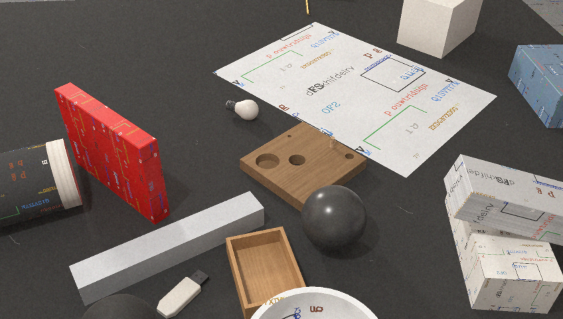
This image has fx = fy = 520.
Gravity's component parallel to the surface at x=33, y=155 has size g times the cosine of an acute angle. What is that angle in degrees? 84
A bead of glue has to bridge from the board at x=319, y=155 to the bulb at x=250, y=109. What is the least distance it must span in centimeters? 4.8
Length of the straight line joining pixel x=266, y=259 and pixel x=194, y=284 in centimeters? 6.5
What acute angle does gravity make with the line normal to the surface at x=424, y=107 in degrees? 0
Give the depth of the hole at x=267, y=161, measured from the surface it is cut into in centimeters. 0.9
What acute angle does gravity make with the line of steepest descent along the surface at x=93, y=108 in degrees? 90
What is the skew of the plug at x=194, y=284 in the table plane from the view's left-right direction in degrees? 53
